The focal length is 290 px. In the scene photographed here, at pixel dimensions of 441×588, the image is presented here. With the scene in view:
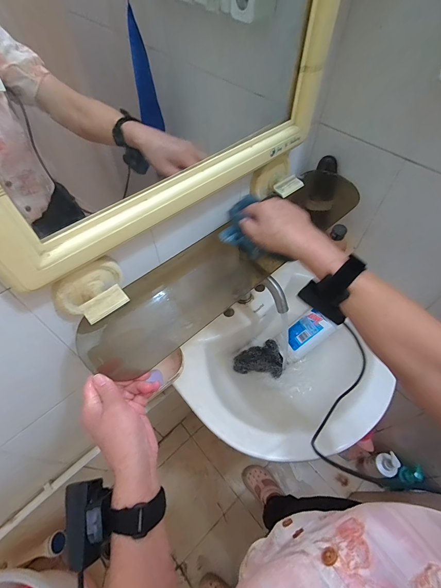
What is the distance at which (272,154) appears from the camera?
18.72 inches

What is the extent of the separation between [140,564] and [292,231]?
1.273ft

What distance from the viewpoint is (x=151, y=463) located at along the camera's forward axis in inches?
12.30

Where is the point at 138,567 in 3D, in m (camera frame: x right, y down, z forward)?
(-0.077, 0.255, 0.267)

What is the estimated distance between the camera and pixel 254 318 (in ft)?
2.25

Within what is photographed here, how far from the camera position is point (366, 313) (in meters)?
0.33

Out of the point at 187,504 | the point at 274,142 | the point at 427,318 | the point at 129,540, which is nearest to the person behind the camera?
the point at 129,540

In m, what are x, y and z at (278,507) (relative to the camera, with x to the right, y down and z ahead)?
(0.207, 0.764, 1.022)

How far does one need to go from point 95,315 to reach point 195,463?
109.3 cm

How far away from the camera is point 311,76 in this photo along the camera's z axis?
1.424 feet

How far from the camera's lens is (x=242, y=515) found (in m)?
1.15

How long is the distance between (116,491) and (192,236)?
1.439 ft

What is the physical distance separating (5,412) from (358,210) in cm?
79.6

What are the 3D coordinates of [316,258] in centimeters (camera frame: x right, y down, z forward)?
(11.6, -4.4, 34.9)

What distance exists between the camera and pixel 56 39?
0.76 metres

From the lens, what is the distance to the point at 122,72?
1083mm

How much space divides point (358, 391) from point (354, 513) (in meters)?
0.33

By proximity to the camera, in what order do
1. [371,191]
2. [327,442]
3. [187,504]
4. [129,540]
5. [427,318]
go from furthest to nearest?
[187,504] > [371,191] > [327,442] > [427,318] > [129,540]

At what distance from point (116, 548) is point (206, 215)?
1.655ft

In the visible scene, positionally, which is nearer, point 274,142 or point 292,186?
point 274,142

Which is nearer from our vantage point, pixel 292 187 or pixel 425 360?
pixel 425 360

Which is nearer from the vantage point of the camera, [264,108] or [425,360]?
[425,360]

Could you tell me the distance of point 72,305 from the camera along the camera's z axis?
0.41 m
